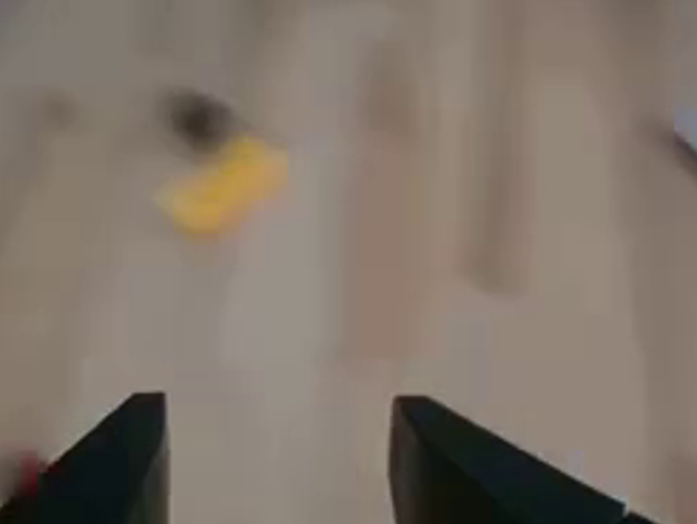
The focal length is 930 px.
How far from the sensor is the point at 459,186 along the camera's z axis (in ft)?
1.511

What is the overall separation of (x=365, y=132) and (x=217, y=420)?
0.183m

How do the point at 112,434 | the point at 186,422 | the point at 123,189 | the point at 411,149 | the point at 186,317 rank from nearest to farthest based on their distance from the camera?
the point at 112,434
the point at 186,422
the point at 186,317
the point at 123,189
the point at 411,149

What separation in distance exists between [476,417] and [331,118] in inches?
7.22

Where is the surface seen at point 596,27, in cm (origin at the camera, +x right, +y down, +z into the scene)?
(13.7, -13.3, 55.0)

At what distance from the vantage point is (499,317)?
1.354 feet

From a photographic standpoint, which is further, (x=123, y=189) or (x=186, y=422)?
(x=123, y=189)

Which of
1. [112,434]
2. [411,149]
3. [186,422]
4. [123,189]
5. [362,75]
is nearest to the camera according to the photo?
[112,434]

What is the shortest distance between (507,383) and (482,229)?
83 millimetres

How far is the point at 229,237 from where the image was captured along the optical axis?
42.8 cm

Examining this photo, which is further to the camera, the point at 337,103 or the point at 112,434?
the point at 337,103

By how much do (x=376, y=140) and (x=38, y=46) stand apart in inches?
7.89

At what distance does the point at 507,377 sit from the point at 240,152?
16.9 centimetres

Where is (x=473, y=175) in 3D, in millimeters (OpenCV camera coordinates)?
(59, -42, 467)

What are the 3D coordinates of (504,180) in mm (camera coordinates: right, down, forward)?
(74, -39, 466)

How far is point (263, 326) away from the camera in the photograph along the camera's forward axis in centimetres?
39.8

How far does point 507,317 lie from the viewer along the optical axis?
41.3 cm

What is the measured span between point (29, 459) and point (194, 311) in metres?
0.095

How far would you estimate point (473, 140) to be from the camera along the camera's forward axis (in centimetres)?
48.2

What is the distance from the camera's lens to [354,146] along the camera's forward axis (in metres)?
0.473

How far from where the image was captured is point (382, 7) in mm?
550

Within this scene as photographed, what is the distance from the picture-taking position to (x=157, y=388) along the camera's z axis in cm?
37.2

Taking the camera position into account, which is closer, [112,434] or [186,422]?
[112,434]
